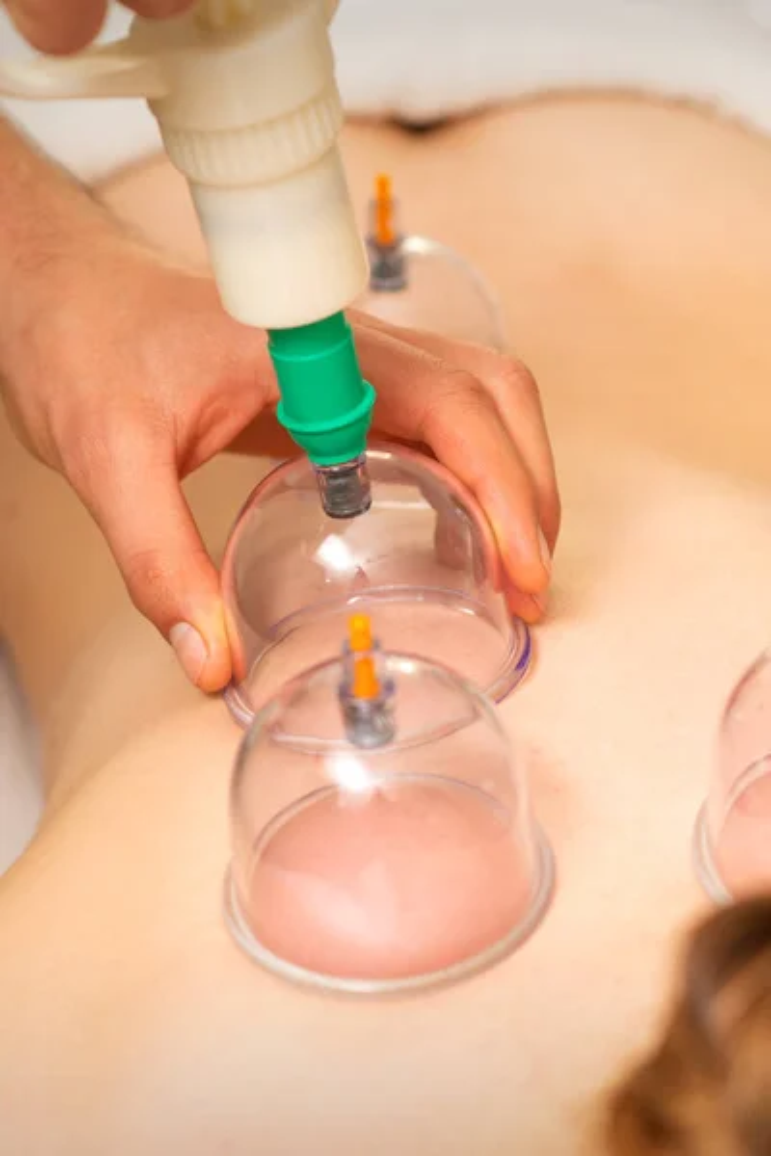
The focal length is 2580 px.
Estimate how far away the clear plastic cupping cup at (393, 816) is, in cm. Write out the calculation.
Edge pixels: (380, 652), (380, 991)
Physical size: about 5.8 cm
Size in pixels = 991 - 652 = 339 px
Depth = focal length * physical size / size in pixels = 2580 * 5.8 / 339 = 44.1 cm
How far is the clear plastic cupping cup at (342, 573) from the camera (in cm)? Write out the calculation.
Edge pixels: (234, 627), (527, 629)
Physical size: about 5.7 cm
Size in pixels = sqrt((527 - 234)^2 + (629 - 627)^2) = 293 px
Depth = focal length * physical size / size in pixels = 2580 * 5.7 / 293 = 50.2 cm
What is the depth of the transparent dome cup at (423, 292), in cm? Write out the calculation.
Edge pixels: (360, 304), (502, 339)
Physical size: about 3.6 cm
Size in pixels = sqrt((502 - 360)^2 + (339 - 304)^2) = 146 px
Depth = focal length * physical size / size in pixels = 2580 * 3.6 / 146 = 63.6 cm
